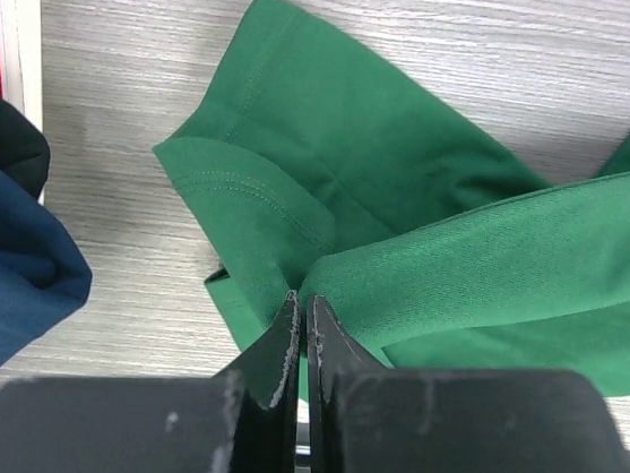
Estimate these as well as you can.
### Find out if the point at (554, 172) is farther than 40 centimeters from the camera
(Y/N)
N

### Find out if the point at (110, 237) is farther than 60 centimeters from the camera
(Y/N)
N

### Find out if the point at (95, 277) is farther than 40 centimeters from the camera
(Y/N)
N

